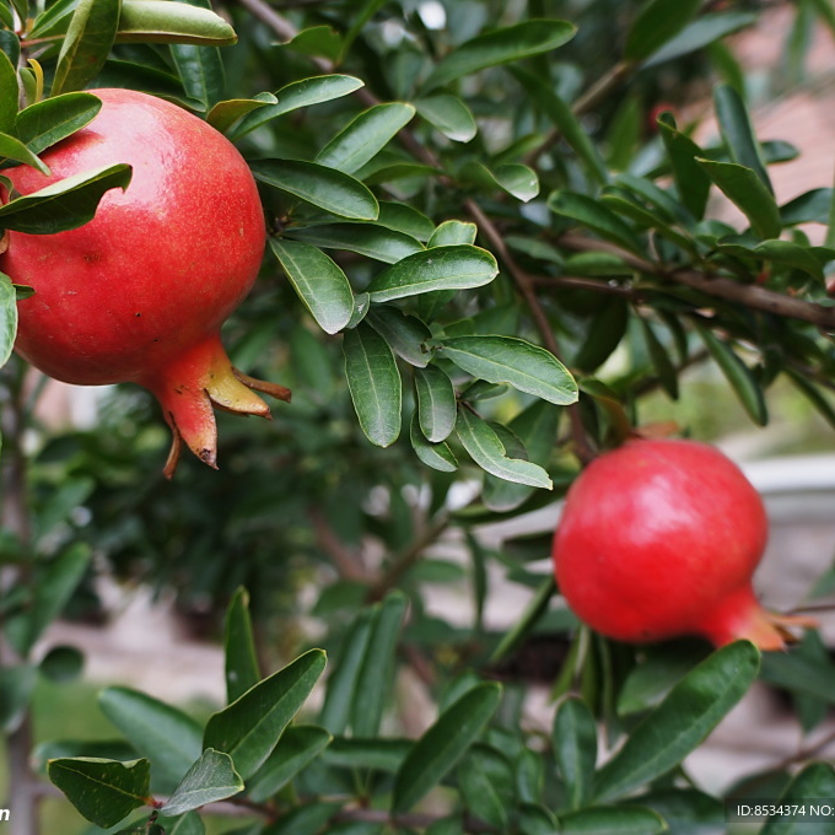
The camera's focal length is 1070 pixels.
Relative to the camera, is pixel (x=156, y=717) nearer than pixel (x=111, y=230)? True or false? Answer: false
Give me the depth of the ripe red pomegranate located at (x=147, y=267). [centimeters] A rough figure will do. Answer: 26 cm
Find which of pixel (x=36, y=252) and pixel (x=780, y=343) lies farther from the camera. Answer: pixel (x=780, y=343)
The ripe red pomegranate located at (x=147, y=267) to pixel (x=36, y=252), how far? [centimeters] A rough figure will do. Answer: 3 cm
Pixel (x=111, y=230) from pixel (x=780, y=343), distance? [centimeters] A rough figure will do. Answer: 24 cm
